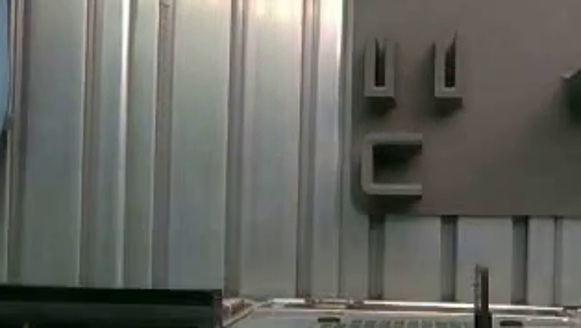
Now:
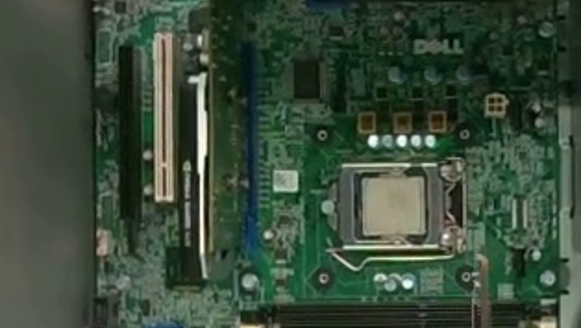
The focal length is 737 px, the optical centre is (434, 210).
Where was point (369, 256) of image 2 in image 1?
out of view
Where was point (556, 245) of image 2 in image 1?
out of view
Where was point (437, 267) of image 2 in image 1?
out of view
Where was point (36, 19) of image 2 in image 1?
out of view
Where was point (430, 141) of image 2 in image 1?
out of view
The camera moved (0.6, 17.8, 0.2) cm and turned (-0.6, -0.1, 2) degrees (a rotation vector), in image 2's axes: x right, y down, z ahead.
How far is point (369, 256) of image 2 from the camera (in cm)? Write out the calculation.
In image 1: out of view, so can't triangulate
Depth by eye ≈ 38.5 cm
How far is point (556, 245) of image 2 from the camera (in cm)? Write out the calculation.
In image 1: out of view, so can't triangulate
Depth by eye ≈ 38.8 cm
